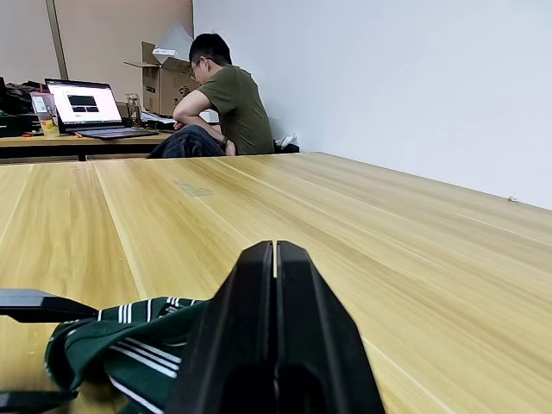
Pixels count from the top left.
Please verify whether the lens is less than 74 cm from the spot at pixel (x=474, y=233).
yes
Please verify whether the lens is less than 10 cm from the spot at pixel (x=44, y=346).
no
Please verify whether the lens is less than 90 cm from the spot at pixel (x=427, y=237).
yes
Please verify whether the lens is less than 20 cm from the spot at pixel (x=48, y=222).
no
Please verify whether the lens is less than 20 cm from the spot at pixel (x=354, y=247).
no
